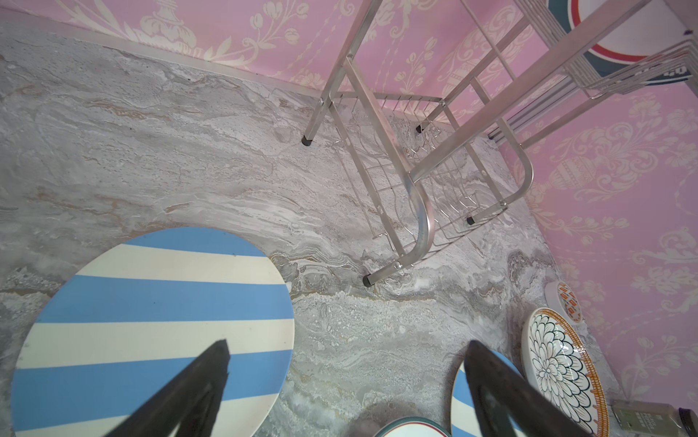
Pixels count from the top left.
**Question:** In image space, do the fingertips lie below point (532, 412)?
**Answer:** No.

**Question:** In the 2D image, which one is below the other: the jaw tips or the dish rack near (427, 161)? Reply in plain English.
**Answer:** In the 2D image, the jaw tips are below the dish rack near (427, 161).

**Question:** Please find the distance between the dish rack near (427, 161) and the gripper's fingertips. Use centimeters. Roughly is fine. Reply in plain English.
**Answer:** 18 cm, roughly.

